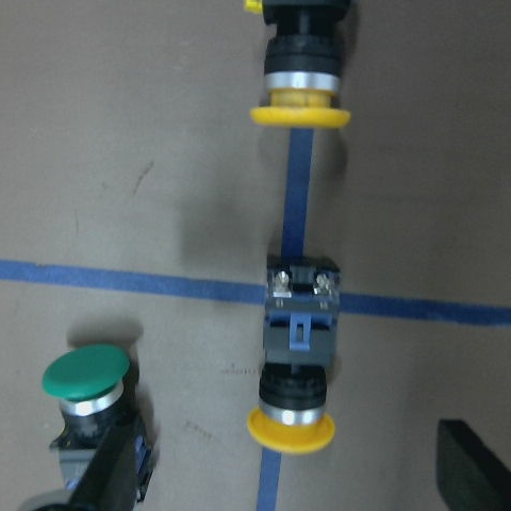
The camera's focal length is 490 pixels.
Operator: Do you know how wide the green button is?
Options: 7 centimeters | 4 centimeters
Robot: 4 centimeters
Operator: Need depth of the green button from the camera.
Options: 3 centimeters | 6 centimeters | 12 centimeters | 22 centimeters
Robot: 22 centimeters
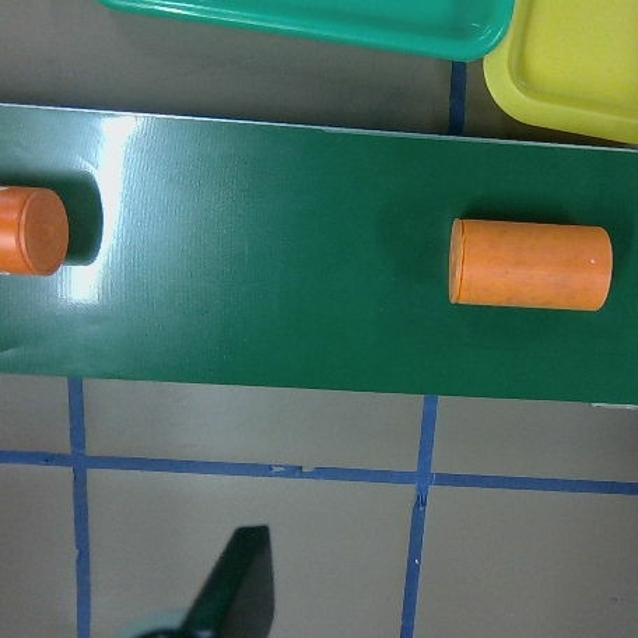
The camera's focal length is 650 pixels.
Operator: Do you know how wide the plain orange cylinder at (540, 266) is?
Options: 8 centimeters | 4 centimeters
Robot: 4 centimeters
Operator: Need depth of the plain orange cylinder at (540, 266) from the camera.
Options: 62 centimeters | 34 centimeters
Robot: 34 centimeters
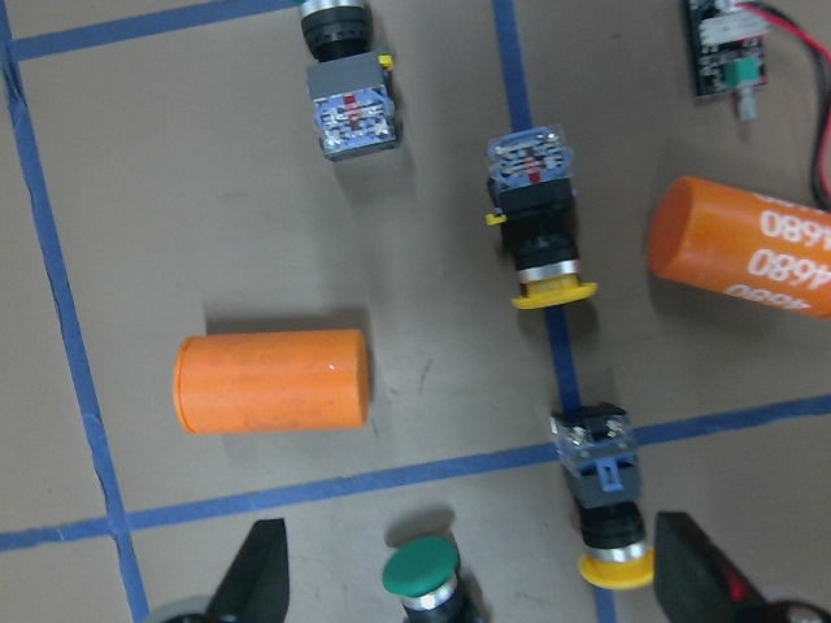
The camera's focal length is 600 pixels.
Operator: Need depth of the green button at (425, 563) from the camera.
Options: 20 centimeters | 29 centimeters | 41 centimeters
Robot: 29 centimeters
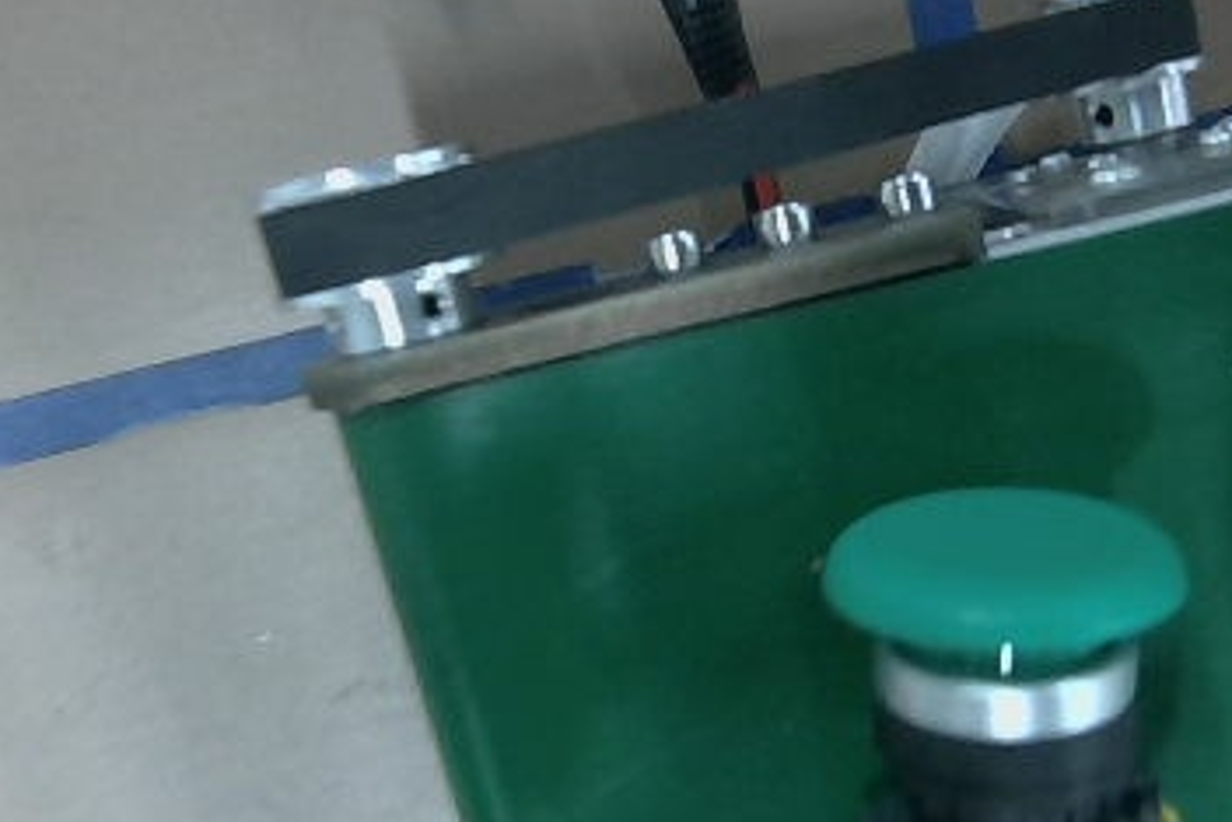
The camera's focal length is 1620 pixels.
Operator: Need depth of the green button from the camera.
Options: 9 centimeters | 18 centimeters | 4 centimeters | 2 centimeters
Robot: 18 centimeters
